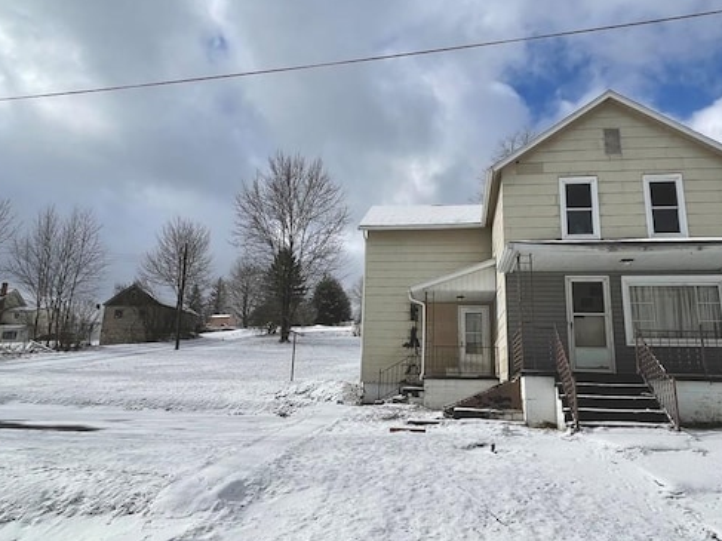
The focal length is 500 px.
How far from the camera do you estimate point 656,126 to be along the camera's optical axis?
1258 centimetres

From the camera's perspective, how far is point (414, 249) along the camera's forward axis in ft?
54.7

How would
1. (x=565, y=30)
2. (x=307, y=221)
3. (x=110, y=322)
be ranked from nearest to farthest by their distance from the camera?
(x=565, y=30), (x=307, y=221), (x=110, y=322)

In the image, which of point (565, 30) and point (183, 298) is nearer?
point (565, 30)

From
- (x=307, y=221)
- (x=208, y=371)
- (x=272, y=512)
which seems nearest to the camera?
(x=272, y=512)

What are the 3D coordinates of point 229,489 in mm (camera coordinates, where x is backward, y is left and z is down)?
(-5535, 1445, 2420)

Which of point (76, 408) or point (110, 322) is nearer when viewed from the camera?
point (76, 408)

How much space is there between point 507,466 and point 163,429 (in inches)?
263

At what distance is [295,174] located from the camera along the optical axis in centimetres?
3258

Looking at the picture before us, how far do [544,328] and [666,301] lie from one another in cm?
300

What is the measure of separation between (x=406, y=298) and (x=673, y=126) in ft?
29.2

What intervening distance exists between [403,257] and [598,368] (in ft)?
23.4

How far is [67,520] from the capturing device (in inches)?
213

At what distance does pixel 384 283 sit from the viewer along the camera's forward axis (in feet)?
54.5

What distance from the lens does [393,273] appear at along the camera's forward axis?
1667 centimetres

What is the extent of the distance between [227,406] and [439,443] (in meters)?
8.00

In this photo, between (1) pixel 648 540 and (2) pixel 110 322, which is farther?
(2) pixel 110 322

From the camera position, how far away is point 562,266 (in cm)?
1169

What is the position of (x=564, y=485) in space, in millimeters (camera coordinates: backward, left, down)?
(-5589, -2340, 2473)

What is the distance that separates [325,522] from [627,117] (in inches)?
501

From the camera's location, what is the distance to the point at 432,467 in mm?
6290

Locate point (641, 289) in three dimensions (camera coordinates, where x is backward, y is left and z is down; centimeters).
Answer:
(-1180, -686, 48)

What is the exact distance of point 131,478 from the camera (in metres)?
6.20
